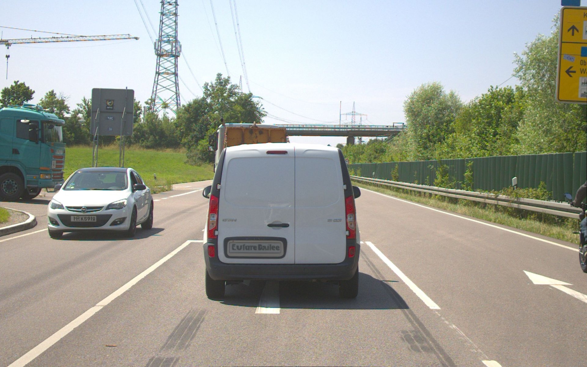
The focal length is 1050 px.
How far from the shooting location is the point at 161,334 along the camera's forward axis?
31.2 ft

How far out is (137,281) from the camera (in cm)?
1362

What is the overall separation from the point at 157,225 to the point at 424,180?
32.4 metres

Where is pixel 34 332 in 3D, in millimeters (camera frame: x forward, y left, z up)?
(9385, 2303, -1356)

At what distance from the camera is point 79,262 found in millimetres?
16340

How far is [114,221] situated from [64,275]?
810 cm

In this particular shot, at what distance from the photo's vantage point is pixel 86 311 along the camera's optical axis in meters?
10.9

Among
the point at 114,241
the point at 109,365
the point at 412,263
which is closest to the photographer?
the point at 109,365

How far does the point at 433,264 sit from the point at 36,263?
6190 mm

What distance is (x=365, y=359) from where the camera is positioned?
841 cm

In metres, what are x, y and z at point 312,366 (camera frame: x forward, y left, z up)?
(8.10, -0.16, -1.43)

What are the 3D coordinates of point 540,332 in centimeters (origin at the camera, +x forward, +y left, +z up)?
(972, -231, -141)

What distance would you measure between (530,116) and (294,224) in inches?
1402

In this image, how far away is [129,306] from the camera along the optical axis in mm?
11393

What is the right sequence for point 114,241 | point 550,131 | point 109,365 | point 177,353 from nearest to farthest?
point 109,365
point 177,353
point 114,241
point 550,131

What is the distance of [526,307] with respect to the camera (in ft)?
37.9

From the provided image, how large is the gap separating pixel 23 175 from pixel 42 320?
2864 cm

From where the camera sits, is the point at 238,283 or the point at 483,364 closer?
the point at 483,364

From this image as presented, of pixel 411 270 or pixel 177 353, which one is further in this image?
pixel 411 270

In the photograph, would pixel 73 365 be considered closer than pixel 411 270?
Yes

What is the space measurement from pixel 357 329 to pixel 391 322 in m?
0.63

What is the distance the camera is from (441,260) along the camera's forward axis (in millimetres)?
17115

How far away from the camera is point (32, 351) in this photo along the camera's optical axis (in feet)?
27.9
